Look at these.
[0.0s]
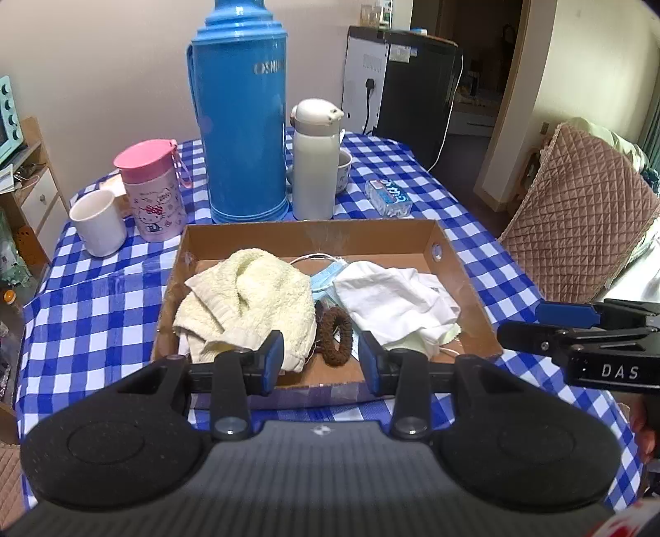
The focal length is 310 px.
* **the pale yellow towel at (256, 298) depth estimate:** 29.4 cm
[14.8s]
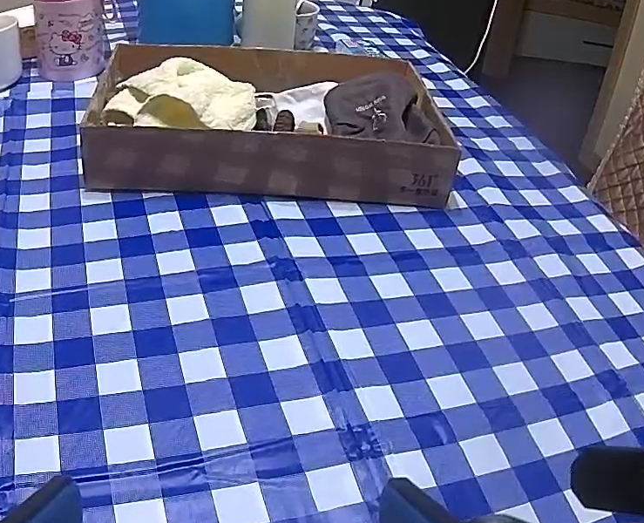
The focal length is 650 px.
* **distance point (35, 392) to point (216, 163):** 26.3 cm
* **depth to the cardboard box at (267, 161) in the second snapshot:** 56.7 cm
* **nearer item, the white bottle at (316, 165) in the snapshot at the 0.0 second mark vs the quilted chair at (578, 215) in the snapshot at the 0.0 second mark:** the white bottle
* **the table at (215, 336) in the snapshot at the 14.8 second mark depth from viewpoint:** 44.5 cm
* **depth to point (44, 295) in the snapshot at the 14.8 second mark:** 45.2 cm
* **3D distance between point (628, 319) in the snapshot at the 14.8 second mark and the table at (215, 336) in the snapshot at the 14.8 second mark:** 36.1 cm
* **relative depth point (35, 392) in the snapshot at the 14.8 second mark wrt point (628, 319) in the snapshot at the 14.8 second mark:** -15.4 cm
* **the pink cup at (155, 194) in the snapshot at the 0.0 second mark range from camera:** 38.5 cm
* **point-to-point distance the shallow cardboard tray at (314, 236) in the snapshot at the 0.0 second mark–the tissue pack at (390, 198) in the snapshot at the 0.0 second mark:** 17.5 cm
